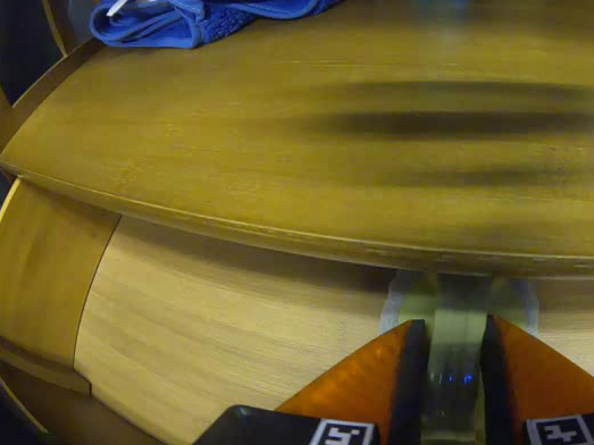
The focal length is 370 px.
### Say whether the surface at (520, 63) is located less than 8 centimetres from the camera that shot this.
No

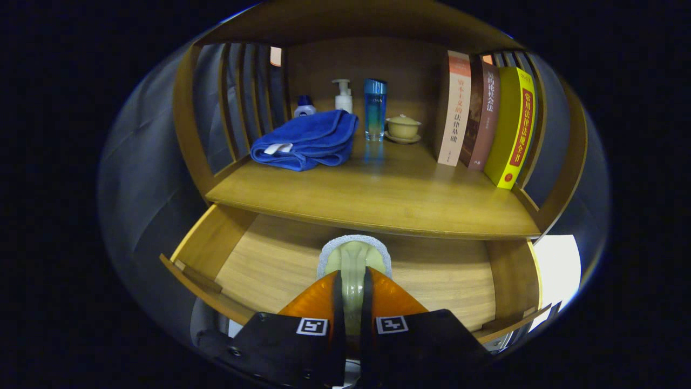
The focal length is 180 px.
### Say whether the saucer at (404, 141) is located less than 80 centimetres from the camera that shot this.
Yes

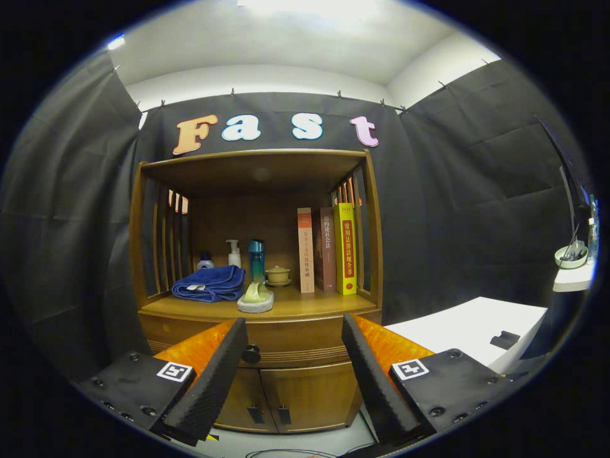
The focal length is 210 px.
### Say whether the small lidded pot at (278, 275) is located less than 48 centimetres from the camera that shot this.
No

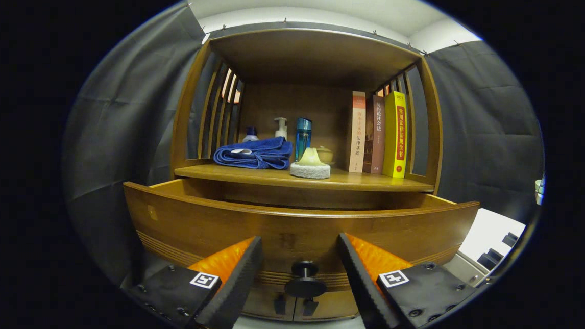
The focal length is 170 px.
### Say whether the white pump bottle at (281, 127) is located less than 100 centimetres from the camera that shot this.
Yes

